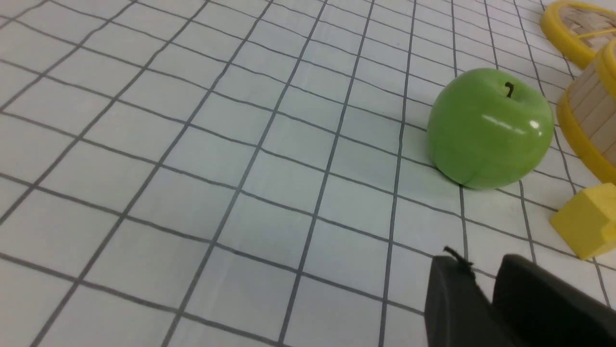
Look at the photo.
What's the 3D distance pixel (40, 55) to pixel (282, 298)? Roughly 233 mm
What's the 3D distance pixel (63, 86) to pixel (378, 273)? Roughly 230 mm
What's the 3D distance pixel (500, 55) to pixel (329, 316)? Roughly 393 mm
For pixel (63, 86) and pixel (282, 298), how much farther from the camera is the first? Roughly 59 mm
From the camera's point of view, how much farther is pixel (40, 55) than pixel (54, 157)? Roughly 51 mm
